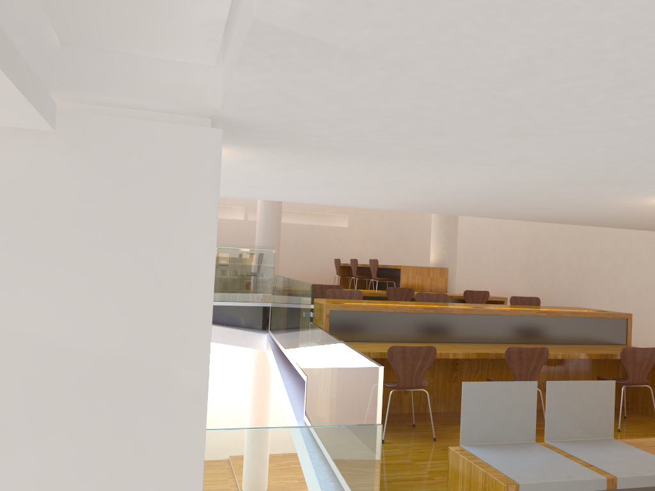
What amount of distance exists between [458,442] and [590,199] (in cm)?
254

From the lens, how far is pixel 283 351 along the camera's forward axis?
6.28 meters

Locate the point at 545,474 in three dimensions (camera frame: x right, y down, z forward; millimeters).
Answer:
(999, 1049, 2594)

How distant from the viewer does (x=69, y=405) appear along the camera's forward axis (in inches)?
42.9

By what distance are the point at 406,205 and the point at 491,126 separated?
1.53 meters

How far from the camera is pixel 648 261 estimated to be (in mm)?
7209

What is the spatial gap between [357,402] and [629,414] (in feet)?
11.4

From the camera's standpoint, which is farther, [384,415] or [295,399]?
[295,399]

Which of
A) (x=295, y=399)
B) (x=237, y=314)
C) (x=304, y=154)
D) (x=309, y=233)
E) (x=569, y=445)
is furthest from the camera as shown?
(x=309, y=233)

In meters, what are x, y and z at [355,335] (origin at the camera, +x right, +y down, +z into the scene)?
(0.24, 0.77, 4.85)

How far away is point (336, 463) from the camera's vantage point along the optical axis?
105 inches

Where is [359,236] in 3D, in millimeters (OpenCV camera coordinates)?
(688, -198, 12081)

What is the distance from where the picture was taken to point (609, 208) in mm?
2423

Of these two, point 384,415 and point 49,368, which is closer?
point 49,368

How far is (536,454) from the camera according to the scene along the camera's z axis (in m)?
2.88

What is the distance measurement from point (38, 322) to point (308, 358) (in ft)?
12.2

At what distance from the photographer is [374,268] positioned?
29.1 feet

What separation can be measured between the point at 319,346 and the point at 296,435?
1.65 meters

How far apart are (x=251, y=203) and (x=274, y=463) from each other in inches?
360

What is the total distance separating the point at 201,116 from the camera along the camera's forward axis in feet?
3.94

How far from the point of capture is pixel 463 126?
117cm

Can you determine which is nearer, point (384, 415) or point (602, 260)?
point (384, 415)

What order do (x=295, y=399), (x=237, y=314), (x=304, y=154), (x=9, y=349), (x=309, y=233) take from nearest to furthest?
(x=9, y=349) < (x=304, y=154) < (x=295, y=399) < (x=237, y=314) < (x=309, y=233)
